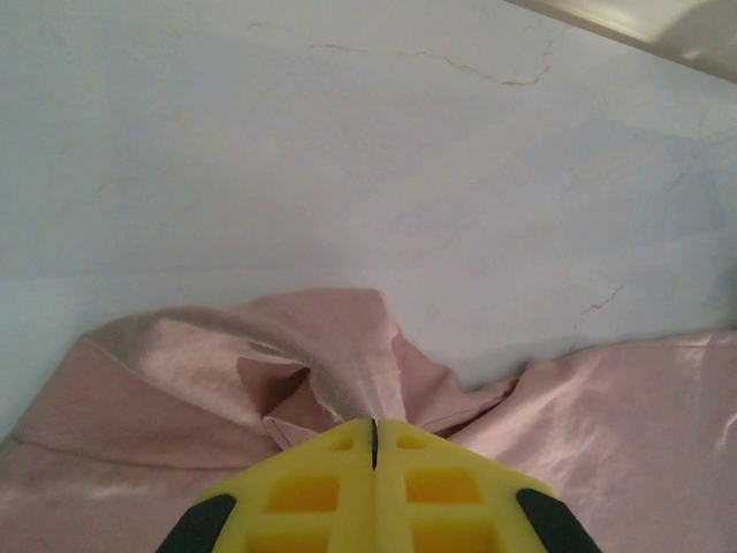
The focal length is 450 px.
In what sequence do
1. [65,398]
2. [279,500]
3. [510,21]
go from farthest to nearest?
1. [510,21]
2. [65,398]
3. [279,500]

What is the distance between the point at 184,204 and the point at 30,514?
0.421ft

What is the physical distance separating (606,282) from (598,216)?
0.169 ft

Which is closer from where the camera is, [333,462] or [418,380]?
[333,462]

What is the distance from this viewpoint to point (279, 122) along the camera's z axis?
0.746 feet

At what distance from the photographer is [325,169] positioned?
23.6cm

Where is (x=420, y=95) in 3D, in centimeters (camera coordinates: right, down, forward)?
(3.2, -11.0, 27.6)

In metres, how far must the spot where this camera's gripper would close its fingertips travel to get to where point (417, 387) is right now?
0.149

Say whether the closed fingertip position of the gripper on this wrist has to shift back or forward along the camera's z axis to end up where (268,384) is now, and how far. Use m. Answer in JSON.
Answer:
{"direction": "forward", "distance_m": 0.098}

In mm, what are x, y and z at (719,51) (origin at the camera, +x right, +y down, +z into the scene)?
(341, -219, 438)

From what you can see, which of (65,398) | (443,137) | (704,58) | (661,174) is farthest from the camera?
(704,58)

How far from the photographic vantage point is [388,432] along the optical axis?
84 mm

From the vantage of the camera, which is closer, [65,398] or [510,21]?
[65,398]

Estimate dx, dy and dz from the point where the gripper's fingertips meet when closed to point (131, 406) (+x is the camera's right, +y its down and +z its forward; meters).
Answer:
(-0.095, 0.016, 0.084)

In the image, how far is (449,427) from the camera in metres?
0.240

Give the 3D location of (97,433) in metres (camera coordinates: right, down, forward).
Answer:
(-0.103, 0.060, 0.170)

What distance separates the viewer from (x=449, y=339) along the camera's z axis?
258 millimetres

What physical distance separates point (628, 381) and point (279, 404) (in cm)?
26.7

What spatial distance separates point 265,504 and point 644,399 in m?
0.356

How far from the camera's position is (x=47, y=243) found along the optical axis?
0.173 metres

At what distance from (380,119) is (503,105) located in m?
0.105

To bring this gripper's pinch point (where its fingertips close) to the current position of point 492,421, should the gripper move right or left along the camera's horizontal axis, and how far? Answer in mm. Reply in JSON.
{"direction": "right", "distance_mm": 66}

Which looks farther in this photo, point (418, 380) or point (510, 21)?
point (510, 21)

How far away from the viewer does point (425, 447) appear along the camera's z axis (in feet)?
0.255

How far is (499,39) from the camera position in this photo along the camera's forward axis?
0.318 meters

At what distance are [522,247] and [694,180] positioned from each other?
25.3 cm

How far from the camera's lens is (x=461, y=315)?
0.265 meters
